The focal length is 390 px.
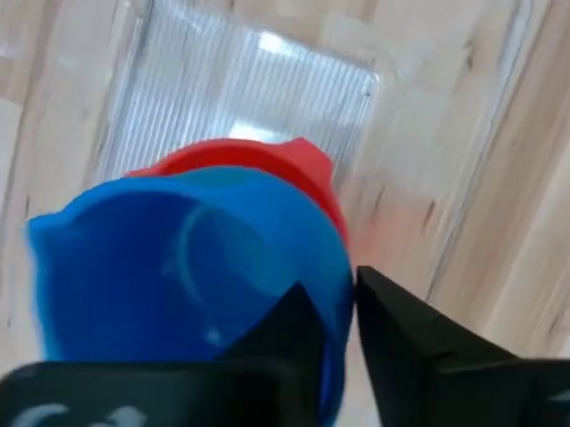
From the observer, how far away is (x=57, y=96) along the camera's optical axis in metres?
0.197

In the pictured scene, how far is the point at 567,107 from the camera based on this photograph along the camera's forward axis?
0.179 m

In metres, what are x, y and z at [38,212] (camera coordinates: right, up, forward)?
(-0.129, 0.000, 0.206)

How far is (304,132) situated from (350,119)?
2.4 cm

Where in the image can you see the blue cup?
(183,279)

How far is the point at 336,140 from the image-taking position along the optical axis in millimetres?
189

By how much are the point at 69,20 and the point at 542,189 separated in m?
0.247

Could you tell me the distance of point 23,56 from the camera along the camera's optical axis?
0.195 m

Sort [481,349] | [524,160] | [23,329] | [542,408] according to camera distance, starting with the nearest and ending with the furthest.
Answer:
[542,408]
[481,349]
[524,160]
[23,329]

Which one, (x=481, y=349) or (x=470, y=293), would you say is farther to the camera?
(x=470, y=293)

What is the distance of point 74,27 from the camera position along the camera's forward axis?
19.1 cm

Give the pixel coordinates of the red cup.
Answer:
(276,166)

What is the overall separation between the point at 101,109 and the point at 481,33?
189mm

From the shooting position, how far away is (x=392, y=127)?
0.187 metres

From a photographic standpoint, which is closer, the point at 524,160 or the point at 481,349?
the point at 481,349

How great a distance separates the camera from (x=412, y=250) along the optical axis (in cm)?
19.5

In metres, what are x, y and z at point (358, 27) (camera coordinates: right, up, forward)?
(0.035, 0.088, 0.181)

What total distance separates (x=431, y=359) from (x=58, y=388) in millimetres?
49

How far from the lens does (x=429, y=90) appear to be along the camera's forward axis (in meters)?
0.183
